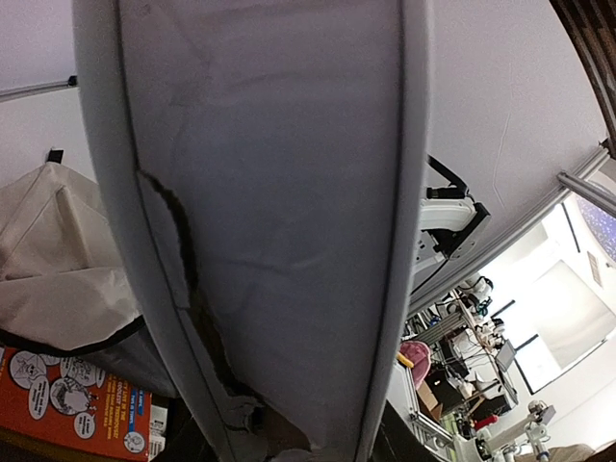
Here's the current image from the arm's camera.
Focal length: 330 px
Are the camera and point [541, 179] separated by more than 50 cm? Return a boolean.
True
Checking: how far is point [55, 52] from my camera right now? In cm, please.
48.1 cm
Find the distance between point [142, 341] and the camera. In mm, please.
295 mm
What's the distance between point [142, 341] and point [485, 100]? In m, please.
0.751 m
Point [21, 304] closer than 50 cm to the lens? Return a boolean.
True
